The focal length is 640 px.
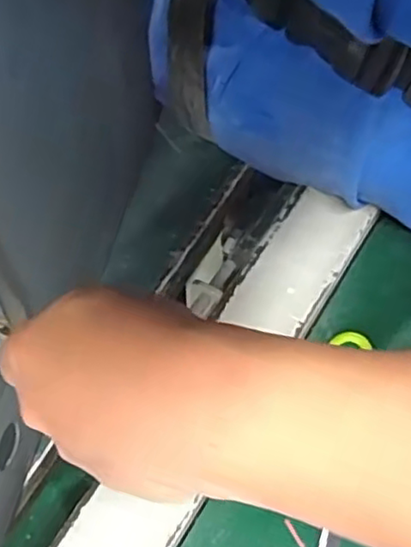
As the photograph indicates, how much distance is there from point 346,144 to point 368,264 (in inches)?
3.03

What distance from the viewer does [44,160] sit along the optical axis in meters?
0.348

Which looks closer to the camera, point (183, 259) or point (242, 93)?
point (242, 93)

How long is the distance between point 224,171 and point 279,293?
0.105 meters

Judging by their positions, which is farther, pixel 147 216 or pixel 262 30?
pixel 147 216

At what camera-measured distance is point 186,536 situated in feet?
0.978

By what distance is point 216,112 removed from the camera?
0.373 metres

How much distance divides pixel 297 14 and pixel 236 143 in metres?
0.082

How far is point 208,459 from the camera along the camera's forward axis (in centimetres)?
15.1

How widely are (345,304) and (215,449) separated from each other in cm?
23.0

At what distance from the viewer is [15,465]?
0.301 m

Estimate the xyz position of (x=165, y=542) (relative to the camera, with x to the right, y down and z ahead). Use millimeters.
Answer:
(-19, 127, 288)

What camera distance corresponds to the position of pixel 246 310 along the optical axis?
0.355 m

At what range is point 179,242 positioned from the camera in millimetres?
400

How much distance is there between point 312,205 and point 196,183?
0.253 ft

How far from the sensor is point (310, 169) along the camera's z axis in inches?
14.38

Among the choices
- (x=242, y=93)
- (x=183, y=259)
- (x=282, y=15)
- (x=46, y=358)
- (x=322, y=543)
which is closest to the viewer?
(x=46, y=358)

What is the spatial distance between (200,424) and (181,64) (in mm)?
269

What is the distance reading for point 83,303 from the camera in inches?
7.73

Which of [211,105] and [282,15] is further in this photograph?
[211,105]

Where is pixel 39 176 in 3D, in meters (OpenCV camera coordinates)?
(-0.087, -0.050, 0.347)

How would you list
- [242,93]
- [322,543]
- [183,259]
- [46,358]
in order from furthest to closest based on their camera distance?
[183,259]
[242,93]
[322,543]
[46,358]

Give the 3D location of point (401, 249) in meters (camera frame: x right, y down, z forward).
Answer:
(0.119, -0.014, 0.395)
